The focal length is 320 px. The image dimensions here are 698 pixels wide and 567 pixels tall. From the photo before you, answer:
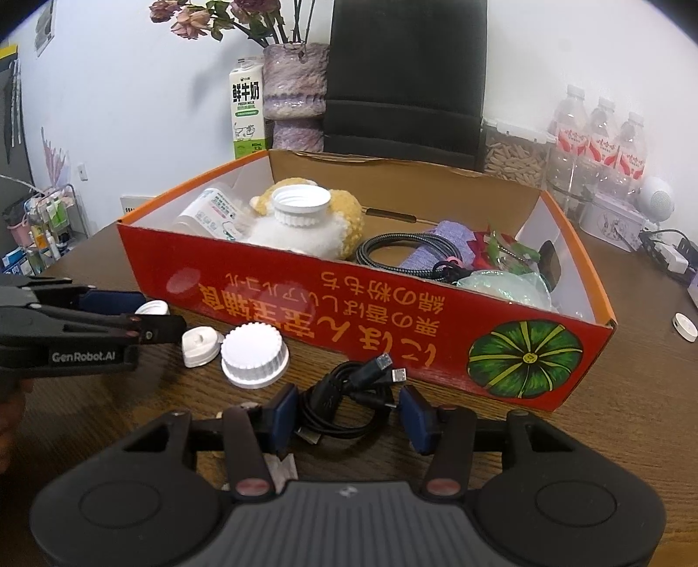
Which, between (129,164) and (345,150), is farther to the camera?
(129,164)

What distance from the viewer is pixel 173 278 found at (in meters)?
0.206

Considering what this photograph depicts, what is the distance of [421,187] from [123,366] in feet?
1.055

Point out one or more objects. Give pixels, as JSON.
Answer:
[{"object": "coiled black USB cable", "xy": [350, 393]}]

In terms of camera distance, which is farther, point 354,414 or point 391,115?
point 391,115

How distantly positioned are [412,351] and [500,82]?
542 millimetres

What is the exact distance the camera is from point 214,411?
16.5 cm

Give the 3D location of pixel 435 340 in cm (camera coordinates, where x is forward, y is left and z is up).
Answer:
(15.7, -4.3, -1.3)

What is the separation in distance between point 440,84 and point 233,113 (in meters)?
0.411

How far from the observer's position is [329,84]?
0.442 m

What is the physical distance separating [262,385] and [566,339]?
0.532ft

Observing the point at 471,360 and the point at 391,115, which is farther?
the point at 391,115

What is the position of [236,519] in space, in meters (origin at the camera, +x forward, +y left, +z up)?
(0.045, 0.019, -0.035)

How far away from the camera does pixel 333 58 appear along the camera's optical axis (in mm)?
409

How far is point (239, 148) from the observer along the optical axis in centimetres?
58.8

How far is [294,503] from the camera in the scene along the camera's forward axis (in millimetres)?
51

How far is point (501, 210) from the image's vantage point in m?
0.310

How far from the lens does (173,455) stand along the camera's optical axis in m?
0.063
